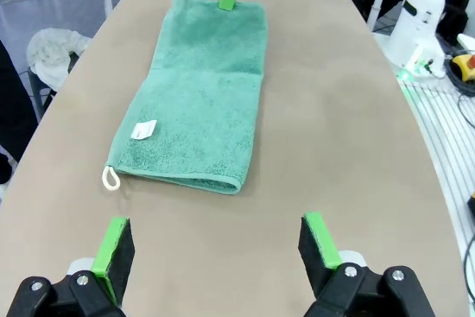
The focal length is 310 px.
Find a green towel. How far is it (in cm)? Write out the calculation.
Location: (200, 88)
Opposite edges: (146, 79), (258, 102)
Size in pixels = sqrt((258 - 146)^2 + (102 - 79)^2) = 114 px
Actual size: about 17.9 cm
Distance from the camera = focal length * actual size / size in pixels = 310 * 17.9 / 114 = 48.7 cm
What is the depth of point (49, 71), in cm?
123.2
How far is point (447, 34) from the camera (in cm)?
237.8
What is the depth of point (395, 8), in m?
2.39
